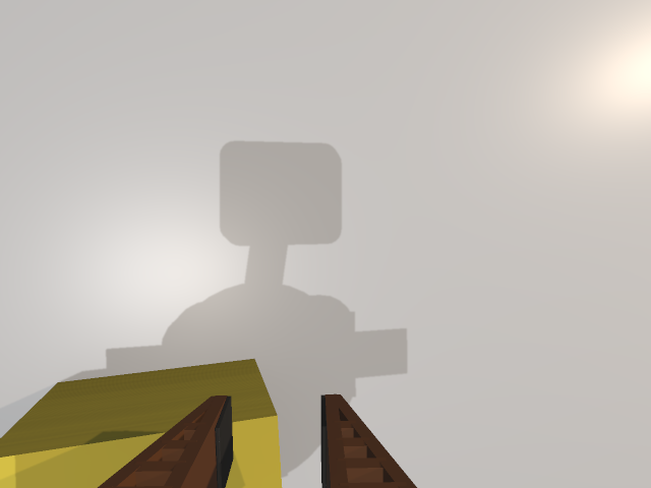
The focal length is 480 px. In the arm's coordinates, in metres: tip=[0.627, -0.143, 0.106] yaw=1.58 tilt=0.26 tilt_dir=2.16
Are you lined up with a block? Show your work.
Block: at (131, 419)
Where the gripper would land: (250, 355)
Error right in the image ≈ -0.039 m
Error up in the image ≈ -0.004 m
Image right, in the arm's axes = (cos(yaw), sin(yaw)) = (cos(1.58), sin(1.58)) = (-0.009, 1.000)
Image up, in the arm's axes = (-sin(yaw), cos(yaw)) = (-1.000, -0.009)
Move = error right × image right + error up × image up = -0.039 × (-0.009, 1.000) + (-0.004) × (-1.000, -0.009) = (0.004, -0.039) m
Goal = tip + move = (0.627, -0.143) + (0.004, -0.039) = (0.631, -0.182) m
Length of the move = √(0.004² + (-0.039)²) = 0.039 m
Lined up (within 0.02 m)? 0.039 ≥ 0.02, so no
